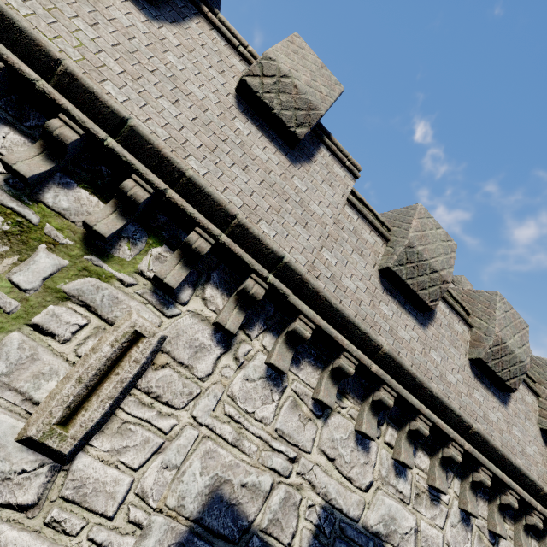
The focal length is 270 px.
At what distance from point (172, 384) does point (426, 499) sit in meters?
5.07

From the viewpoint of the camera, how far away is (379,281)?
203 inches

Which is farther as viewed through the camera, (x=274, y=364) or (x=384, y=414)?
(x=384, y=414)

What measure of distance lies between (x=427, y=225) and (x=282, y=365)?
13.5 ft

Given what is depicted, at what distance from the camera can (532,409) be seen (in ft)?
22.0

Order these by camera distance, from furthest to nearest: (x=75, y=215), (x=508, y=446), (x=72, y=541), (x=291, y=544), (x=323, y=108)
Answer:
1. (x=508, y=446)
2. (x=323, y=108)
3. (x=291, y=544)
4. (x=75, y=215)
5. (x=72, y=541)

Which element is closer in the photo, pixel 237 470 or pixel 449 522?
pixel 237 470

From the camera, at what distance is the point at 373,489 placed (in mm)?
4449

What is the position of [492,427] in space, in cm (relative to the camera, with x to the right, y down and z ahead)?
(455, 320, 568)

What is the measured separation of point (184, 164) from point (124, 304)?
198 cm

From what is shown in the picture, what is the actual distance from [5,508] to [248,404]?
2.48 m

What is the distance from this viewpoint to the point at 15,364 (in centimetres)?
274

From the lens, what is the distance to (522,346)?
244 inches

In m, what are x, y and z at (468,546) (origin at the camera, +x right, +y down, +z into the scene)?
(3.67, 5.12, 5.13)

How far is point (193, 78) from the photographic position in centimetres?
422

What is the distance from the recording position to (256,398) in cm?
390

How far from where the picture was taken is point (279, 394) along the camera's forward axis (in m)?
4.09

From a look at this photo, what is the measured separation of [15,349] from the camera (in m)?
2.78

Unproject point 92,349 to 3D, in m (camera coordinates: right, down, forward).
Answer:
(-2.01, 0.85, 3.05)

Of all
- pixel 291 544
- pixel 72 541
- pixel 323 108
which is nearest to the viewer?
pixel 72 541

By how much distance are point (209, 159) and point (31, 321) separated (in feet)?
9.58

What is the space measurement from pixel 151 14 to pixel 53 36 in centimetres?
158

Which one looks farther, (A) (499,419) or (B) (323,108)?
(A) (499,419)
